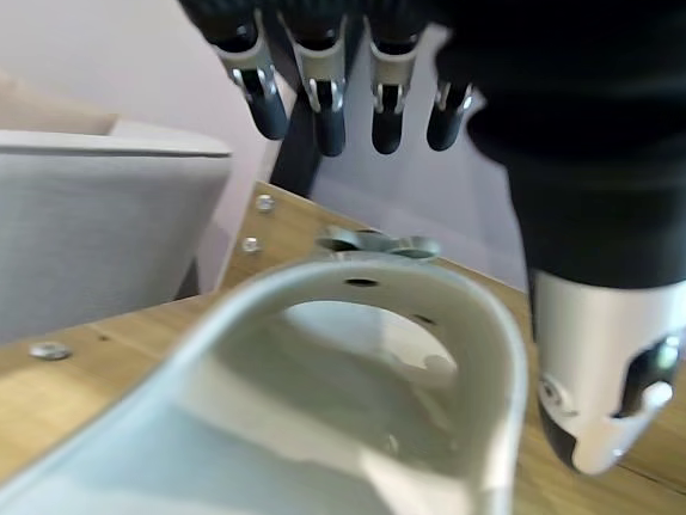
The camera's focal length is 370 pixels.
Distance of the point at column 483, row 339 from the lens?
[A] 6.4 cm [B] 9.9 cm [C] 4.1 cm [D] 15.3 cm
[D] 15.3 cm

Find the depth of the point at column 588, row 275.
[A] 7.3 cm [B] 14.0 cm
[A] 7.3 cm

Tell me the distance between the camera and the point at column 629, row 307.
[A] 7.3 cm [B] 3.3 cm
[A] 7.3 cm

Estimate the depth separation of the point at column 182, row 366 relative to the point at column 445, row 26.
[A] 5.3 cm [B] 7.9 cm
[B] 7.9 cm

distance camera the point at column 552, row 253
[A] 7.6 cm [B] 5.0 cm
[A] 7.6 cm

